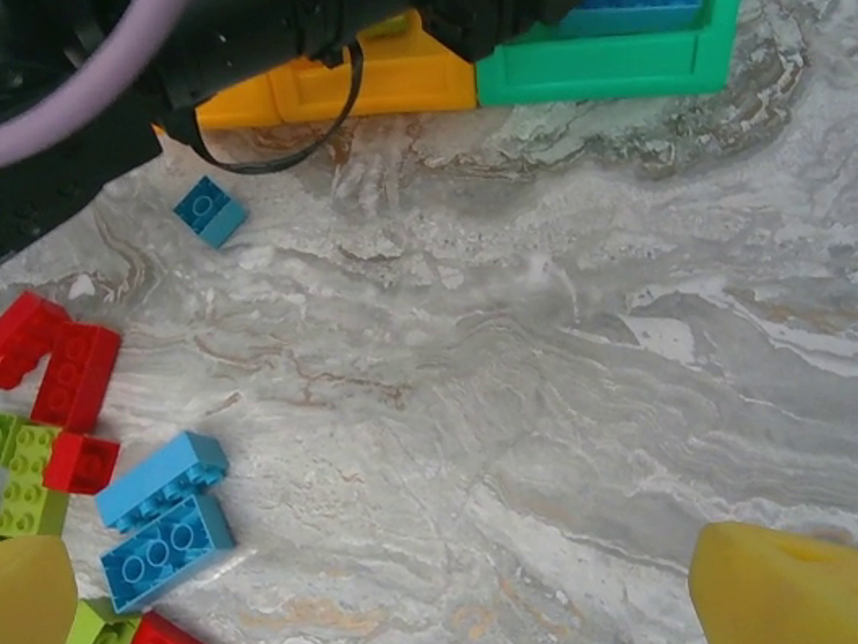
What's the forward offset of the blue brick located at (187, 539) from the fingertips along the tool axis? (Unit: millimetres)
183 mm
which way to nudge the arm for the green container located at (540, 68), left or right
right
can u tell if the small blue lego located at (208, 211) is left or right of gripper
left
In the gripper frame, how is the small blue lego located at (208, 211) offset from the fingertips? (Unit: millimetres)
left by 103 mm, down by 33 mm and forward by 312 mm
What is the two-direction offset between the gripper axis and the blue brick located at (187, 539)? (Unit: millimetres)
left by 100 mm and down by 174 mm
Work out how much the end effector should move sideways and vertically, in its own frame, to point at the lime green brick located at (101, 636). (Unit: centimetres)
left by 13.9 cm and down by 20.7 cm
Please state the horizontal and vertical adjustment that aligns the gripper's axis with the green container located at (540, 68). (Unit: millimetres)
right by 85 mm and up by 51 mm
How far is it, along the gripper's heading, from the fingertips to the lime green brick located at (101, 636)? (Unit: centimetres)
15.0 cm
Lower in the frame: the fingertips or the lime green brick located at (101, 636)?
the lime green brick located at (101, 636)
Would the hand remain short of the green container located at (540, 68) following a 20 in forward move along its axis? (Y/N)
N
